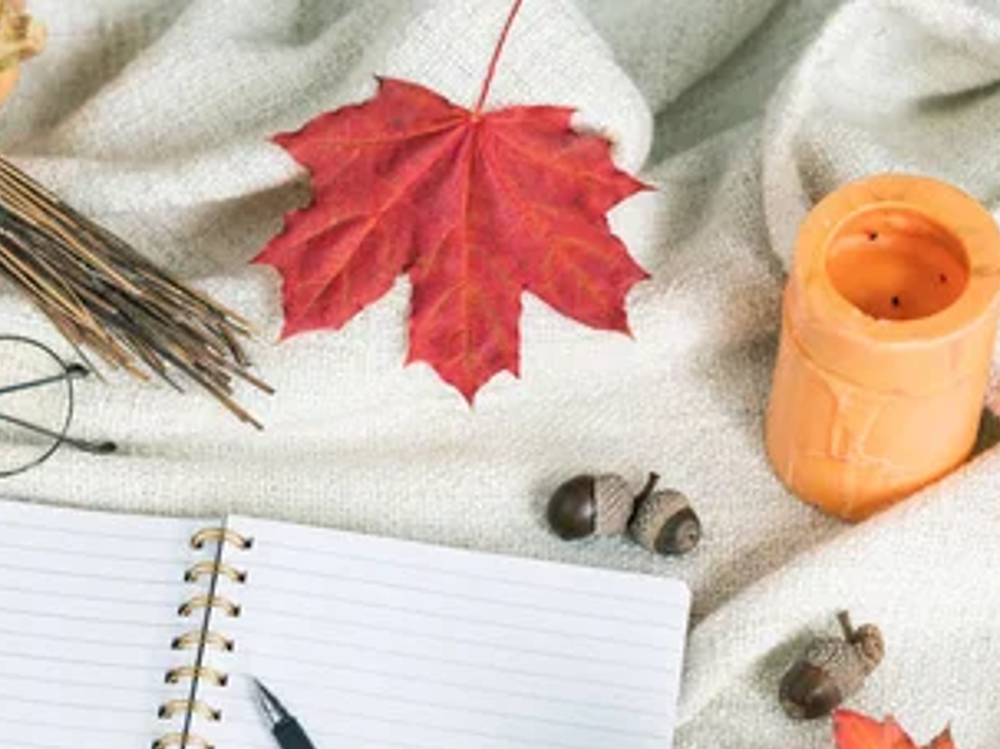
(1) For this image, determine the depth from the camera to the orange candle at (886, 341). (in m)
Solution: 1.295 meters.
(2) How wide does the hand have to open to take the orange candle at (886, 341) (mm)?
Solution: 64 millimeters.
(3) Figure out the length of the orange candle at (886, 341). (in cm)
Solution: 10.7 centimeters.
